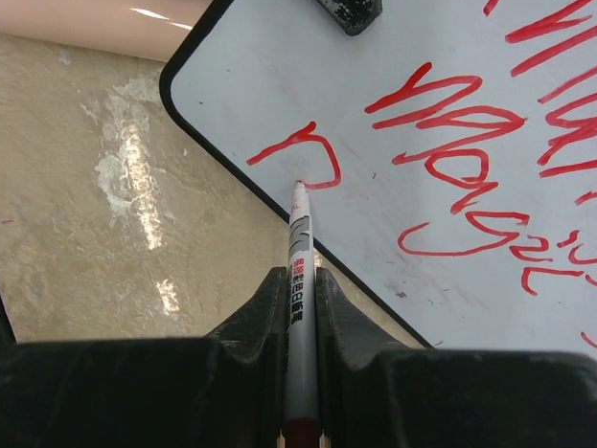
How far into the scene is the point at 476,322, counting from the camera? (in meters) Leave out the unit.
0.237
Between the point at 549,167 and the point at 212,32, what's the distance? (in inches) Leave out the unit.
5.9
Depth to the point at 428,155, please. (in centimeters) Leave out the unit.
16.8
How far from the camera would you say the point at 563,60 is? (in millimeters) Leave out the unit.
131
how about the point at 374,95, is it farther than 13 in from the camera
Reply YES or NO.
NO
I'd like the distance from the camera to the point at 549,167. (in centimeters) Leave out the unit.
15.7
